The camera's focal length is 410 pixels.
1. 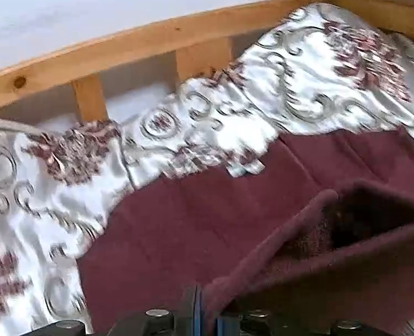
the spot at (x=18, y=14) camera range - 610 millimeters
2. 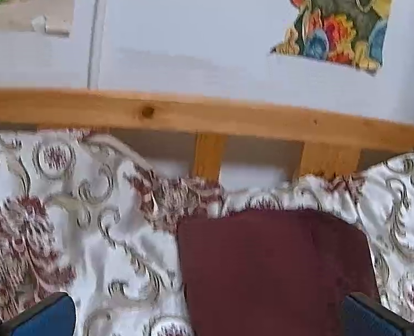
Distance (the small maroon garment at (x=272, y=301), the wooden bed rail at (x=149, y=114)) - 346 millimeters
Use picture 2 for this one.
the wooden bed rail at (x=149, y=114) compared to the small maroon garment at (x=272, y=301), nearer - the small maroon garment
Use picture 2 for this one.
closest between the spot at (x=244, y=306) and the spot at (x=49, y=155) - the spot at (x=244, y=306)
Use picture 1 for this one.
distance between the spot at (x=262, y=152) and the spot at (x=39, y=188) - 319 millimeters
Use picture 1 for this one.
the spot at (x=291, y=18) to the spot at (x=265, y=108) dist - 206 millimeters
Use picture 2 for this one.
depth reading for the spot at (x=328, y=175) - 729 millimeters
